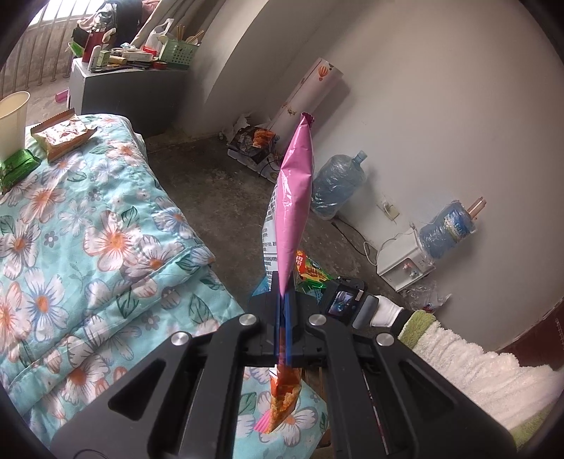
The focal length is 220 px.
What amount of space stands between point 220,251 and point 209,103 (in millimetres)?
836

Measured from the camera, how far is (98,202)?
0.561 feet

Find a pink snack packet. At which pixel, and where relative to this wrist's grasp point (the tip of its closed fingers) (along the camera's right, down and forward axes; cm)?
[294, 198], offset (0.6, -4.7, -2.9)

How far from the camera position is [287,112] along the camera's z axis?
1.228m

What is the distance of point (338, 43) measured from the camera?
105.1cm

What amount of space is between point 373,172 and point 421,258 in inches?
26.62

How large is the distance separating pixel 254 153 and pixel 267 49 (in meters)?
0.666

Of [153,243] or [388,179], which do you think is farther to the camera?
[388,179]

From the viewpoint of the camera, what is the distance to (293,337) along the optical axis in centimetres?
7.4

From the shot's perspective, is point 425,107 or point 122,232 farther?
point 425,107

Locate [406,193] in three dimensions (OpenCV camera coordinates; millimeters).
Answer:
(859, -221, 1330)

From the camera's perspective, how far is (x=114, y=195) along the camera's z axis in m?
0.189

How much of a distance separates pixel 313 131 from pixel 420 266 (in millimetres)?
1201

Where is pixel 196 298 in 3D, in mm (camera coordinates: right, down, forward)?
(-86, 73, 195)

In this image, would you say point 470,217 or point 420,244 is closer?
point 470,217

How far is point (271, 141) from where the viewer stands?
1218mm

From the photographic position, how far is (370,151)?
1330 millimetres

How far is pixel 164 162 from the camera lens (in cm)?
93.6
